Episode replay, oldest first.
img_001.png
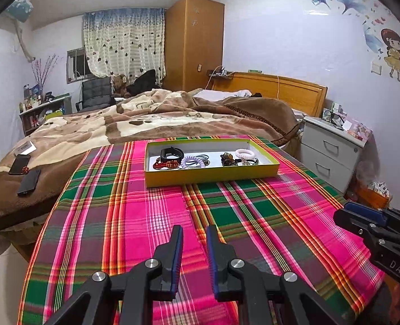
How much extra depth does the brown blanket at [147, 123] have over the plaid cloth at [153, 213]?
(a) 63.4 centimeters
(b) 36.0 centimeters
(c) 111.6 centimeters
(a) 63.4 centimeters
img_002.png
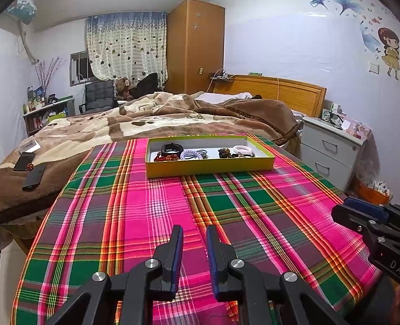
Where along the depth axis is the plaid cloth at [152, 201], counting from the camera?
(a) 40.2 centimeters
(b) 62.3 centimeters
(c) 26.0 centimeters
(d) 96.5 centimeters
(c) 26.0 centimeters
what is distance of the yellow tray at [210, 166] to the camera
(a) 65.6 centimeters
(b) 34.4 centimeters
(b) 34.4 centimeters
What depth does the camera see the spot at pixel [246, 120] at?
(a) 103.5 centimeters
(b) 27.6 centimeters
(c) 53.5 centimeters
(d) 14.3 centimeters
(a) 103.5 centimeters
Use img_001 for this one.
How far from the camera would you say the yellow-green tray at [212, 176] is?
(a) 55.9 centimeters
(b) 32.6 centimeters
(b) 32.6 centimeters
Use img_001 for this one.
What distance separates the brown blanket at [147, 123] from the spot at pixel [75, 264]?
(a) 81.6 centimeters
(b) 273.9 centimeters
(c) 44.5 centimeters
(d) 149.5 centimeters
(a) 81.6 centimeters
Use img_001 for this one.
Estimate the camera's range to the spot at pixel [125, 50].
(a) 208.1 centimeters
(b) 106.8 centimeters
(a) 208.1 centimeters
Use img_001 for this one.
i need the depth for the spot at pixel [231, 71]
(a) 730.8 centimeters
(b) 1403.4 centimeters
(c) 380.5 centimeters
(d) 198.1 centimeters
(d) 198.1 centimeters
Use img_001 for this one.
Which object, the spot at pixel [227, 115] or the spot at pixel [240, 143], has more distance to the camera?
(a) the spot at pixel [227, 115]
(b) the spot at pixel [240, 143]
(a) the spot at pixel [227, 115]
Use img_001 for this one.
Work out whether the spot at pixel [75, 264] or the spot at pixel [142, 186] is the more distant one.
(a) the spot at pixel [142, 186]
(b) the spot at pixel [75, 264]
(a) the spot at pixel [142, 186]
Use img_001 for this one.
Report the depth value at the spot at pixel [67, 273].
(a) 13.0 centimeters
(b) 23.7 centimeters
(a) 13.0 centimeters
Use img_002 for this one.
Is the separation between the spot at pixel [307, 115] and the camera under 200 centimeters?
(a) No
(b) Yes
(b) Yes
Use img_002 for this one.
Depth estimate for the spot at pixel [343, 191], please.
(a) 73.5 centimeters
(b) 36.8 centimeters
(a) 73.5 centimeters
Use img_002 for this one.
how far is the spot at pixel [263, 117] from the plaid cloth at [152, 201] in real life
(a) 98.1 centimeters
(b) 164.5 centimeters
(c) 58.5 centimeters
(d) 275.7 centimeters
(a) 98.1 centimeters
